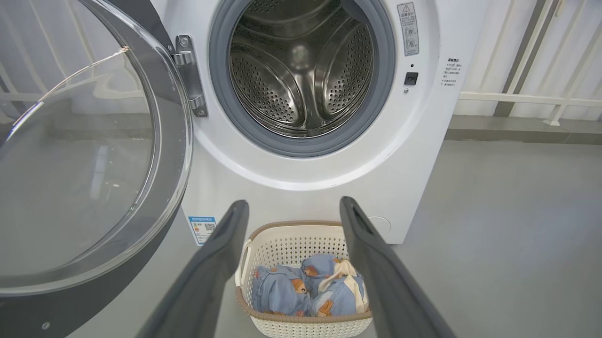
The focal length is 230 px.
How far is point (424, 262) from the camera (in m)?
0.607
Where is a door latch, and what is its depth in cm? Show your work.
Pixel: (185, 57)
Edges: (178, 35), (197, 116)
Size in the image = sqrt((197 - 178)^2 + (116 - 35)^2) = 83 px
Physical size ≈ 13.6 cm
Distance from the camera = focal length * physical size / size in the image = 230 * 13.6 / 83 = 37.7 cm
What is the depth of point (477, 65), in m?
1.213
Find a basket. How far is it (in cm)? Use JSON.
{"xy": [283, 242], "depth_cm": 56.2}
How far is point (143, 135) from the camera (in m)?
0.309
